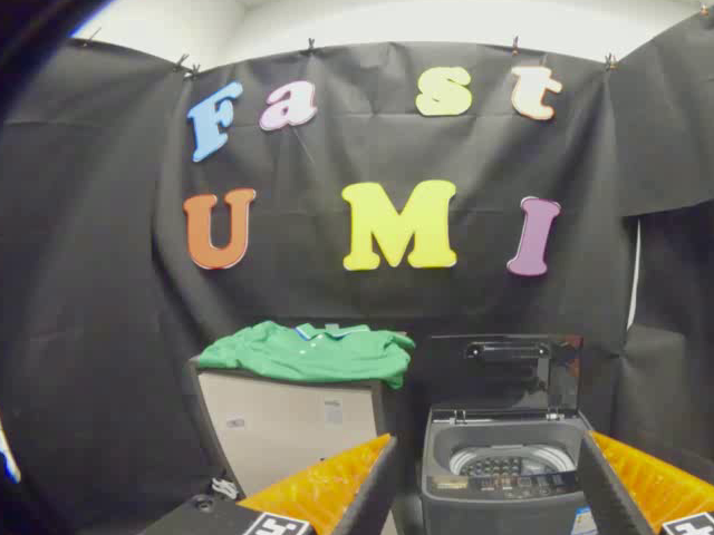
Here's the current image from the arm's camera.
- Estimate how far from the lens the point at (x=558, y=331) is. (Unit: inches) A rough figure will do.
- It's roughly 40 inches from the lens.
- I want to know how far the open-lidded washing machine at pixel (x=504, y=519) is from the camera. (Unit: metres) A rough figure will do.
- The open-lidded washing machine at pixel (x=504, y=519) sits about 0.45 metres away.
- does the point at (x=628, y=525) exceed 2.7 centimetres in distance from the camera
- yes
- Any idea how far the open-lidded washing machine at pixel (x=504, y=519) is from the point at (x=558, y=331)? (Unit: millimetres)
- Around 769 millimetres, point to point.
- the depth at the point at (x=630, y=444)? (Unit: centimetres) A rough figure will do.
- Somewhere near 75 centimetres.
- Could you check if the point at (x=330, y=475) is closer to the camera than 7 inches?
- yes
